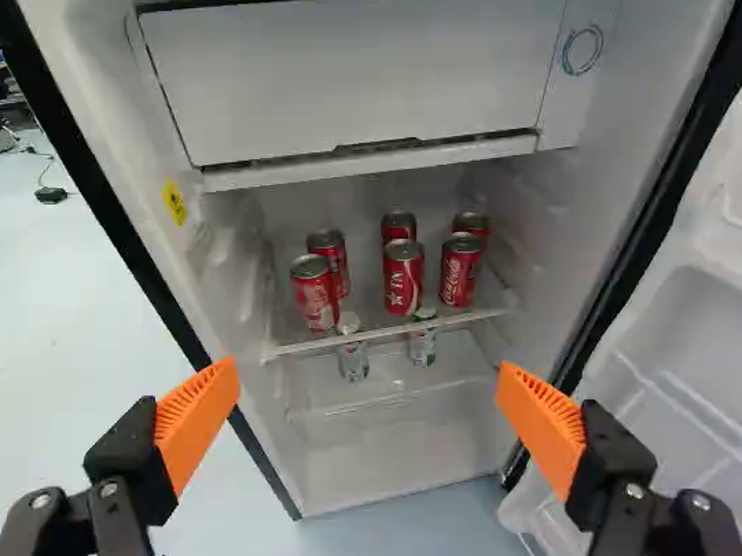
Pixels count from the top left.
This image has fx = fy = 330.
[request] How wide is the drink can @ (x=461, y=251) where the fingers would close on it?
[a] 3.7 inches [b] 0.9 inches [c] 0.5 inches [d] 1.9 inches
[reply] [d]
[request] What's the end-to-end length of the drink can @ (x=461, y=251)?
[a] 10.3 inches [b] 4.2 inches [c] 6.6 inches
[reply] [b]
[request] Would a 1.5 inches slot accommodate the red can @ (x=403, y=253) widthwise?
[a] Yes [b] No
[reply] [b]
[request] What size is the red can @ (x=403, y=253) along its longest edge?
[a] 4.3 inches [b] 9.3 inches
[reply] [a]
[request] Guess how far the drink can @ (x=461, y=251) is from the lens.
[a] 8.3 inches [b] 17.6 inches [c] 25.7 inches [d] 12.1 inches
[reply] [b]
